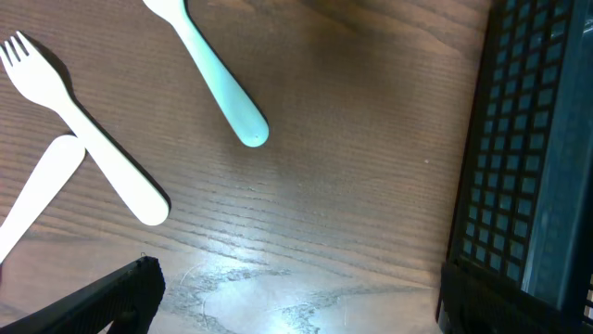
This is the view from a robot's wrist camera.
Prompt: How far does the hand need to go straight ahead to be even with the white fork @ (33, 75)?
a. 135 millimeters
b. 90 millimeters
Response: a. 135 millimeters

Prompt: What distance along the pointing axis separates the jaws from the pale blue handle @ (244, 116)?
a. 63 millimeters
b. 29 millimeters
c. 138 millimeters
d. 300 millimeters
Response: c. 138 millimeters

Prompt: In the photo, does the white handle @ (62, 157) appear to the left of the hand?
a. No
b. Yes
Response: b. Yes

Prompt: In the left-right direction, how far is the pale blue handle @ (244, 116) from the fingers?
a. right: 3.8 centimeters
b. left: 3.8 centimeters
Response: b. left: 3.8 centimeters

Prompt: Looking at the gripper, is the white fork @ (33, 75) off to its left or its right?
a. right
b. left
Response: b. left

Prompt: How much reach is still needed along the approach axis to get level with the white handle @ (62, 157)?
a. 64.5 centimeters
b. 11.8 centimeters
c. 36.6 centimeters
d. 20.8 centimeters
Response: b. 11.8 centimeters

